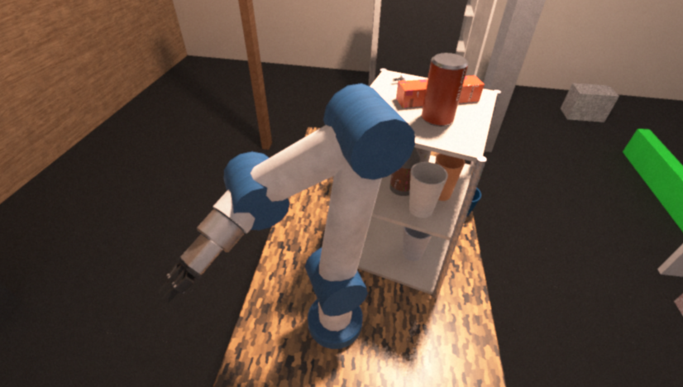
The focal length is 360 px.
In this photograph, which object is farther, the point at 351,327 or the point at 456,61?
the point at 351,327

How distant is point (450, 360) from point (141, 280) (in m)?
1.710

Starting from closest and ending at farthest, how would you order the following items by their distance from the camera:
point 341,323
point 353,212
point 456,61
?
1. point 353,212
2. point 456,61
3. point 341,323

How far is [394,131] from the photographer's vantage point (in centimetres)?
48.1

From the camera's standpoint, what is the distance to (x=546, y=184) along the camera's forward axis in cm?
254.8

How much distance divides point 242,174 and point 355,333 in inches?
17.71

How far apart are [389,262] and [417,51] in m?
1.586

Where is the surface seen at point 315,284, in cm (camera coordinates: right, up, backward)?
(-5.2, -18.2, -72.6)

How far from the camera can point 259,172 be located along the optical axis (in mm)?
613

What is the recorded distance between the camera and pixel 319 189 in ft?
4.041

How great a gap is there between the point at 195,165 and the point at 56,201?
866 mm

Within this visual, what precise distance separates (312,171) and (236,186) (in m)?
0.152

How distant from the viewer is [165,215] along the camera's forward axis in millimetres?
2279

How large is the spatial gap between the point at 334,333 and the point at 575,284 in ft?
5.588

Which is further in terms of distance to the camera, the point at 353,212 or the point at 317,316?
the point at 317,316

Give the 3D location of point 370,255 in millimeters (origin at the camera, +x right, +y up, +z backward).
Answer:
(82, -173, -1018)

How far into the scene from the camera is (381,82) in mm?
855

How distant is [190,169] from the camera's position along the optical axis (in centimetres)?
262.1

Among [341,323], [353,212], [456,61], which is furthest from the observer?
[341,323]

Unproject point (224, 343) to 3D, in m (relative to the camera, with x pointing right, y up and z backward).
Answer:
(-0.540, -0.693, -1.684)

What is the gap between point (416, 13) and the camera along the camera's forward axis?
2.022m

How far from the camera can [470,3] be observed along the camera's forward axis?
8.312ft
